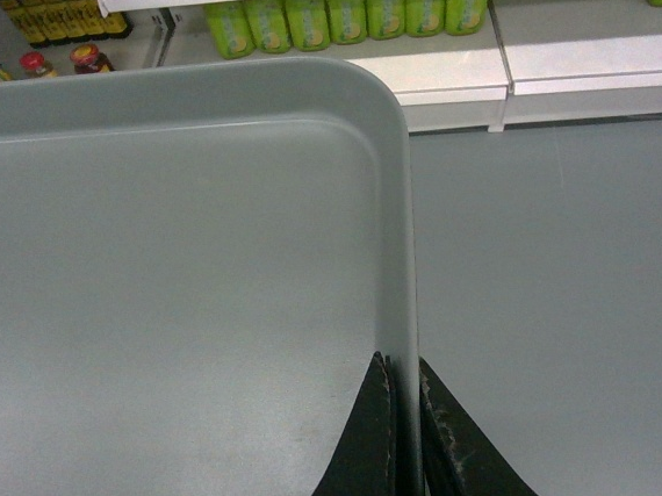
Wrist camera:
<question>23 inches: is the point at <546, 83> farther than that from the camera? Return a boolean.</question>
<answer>true</answer>
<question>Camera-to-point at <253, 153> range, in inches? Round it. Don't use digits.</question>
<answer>six inches</answer>
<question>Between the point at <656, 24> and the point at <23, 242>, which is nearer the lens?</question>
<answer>the point at <23, 242></answer>
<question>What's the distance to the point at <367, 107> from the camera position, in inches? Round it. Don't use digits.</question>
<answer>five inches</answer>
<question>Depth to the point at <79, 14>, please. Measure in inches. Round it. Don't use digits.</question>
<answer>fifty-three inches</answer>
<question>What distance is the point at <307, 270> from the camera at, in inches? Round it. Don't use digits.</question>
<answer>five inches</answer>
